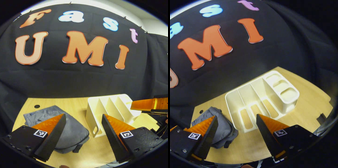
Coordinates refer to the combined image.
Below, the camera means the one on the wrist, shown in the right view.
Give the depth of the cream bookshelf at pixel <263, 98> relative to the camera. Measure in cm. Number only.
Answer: 52.0
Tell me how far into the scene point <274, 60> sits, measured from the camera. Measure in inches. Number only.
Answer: 29.6
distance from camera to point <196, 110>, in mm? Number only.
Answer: 593
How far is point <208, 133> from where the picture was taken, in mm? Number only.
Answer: 65
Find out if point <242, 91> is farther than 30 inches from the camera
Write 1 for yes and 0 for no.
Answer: 0
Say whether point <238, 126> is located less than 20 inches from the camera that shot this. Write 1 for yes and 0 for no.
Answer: 1
